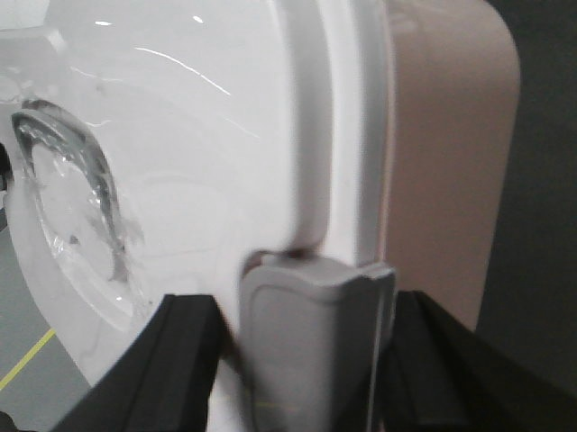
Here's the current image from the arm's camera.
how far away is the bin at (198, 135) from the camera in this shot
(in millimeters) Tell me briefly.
The distance between the lens and the bin at (198, 135) is 113 millimeters.

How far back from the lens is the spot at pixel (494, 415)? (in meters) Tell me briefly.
The distance from the camera to the spot at pixel (494, 415) is 0.068 meters.

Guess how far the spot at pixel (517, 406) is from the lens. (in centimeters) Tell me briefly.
The spot at pixel (517, 406) lies at roughly 6.8 centimeters from the camera.

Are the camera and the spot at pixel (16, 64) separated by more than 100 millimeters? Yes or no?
yes

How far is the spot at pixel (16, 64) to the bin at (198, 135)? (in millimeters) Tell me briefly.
Between the spot at pixel (16, 64) and the bin at (198, 135), the distance is 143 millimeters.

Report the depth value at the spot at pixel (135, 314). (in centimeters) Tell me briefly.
The distance from the camera to the spot at pixel (135, 314) is 20.3 centimeters.

